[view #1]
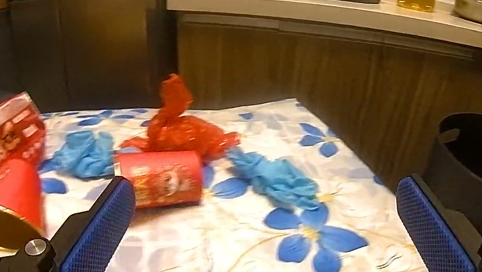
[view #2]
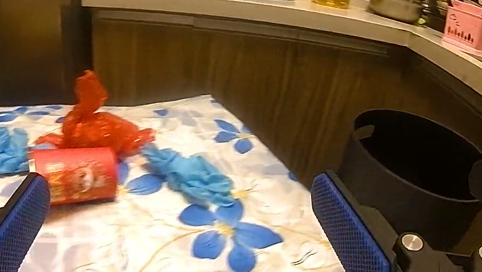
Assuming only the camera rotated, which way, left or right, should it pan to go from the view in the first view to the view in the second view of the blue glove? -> right
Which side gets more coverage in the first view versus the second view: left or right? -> left
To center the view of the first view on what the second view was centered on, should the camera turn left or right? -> right
